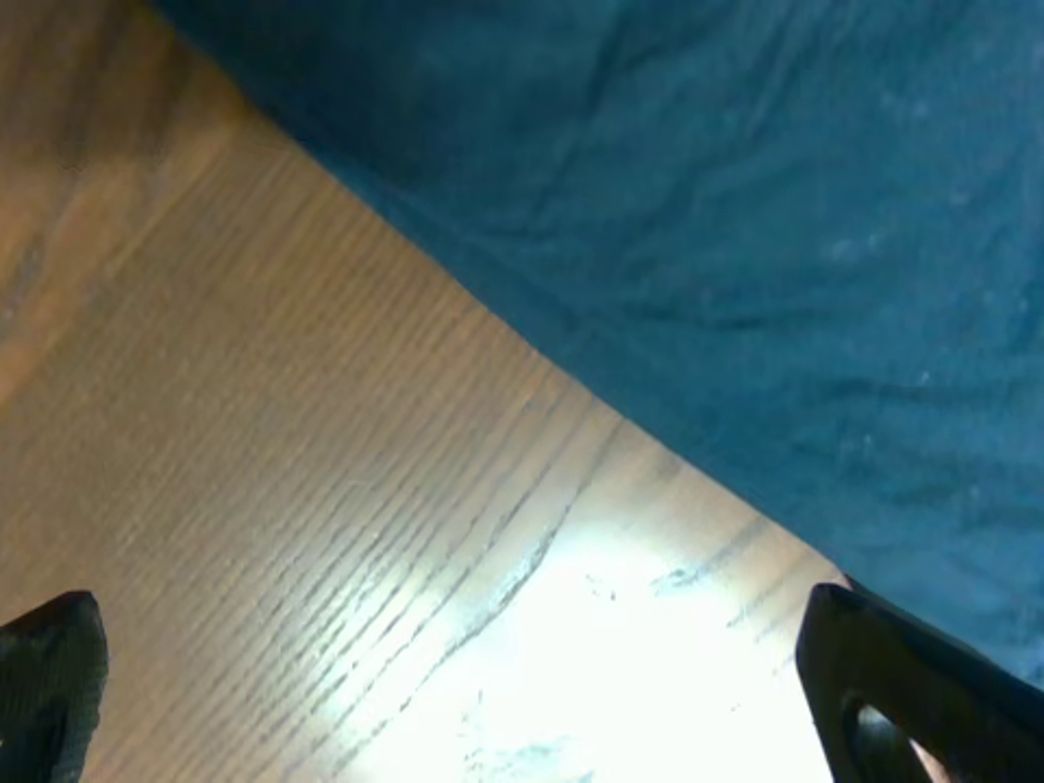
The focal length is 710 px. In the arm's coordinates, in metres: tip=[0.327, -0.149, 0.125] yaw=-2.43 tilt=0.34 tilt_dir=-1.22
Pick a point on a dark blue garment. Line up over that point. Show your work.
Dark blue garment: pixel (788, 203)
Going straight down, the gripper lands at: (395, 453)
Offset right in the image ≈ 0.116 m
Offset up in the image ≈ 0.078 m
Image right, in the arm's axes = (cos(yaw), sin(yaw)) = (cos(-2.43), sin(-2.43)) = (-0.757, -0.653)
Image up, in the arm's axes = (-sin(yaw), cos(yaw)) = (0.653, -0.757)
Move = offset right × image right + offset up × image up = 0.116 × (-0.757, -0.653) + 0.078 × (0.653, -0.757) = (-0.037, -0.135) m
Target = tip + move = (0.327, -0.149) + (-0.037, -0.135) = (0.290, -0.284) m
Length of the move = √((-0.037)² + (-0.135)²) = 0.140 m
Lined up already (within 0.02 m)? 0.140 ≥ 0.02, so no
